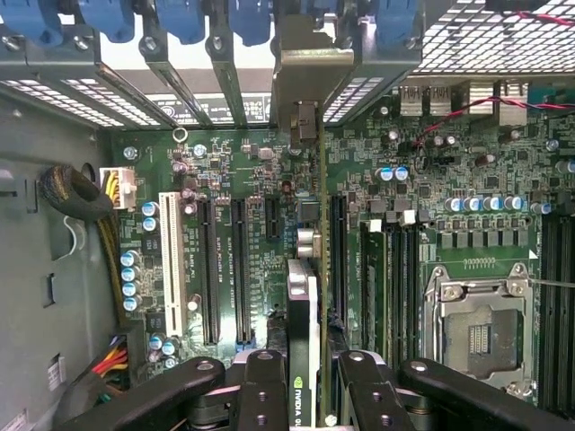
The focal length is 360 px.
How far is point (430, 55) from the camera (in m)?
0.16
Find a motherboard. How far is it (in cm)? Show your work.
Position in the image: (434, 242)
Opposite edges: (123, 252), (541, 257)
Apparent span = sqrt((541 - 123)**2 + (257 - 252)**2) = 418 px
Real span ~ 27.2 cm
Distance = focal length * real span / apparent span = 360 * 27.2 / 418 = 23.4 cm
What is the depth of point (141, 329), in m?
0.21
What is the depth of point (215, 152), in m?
0.22
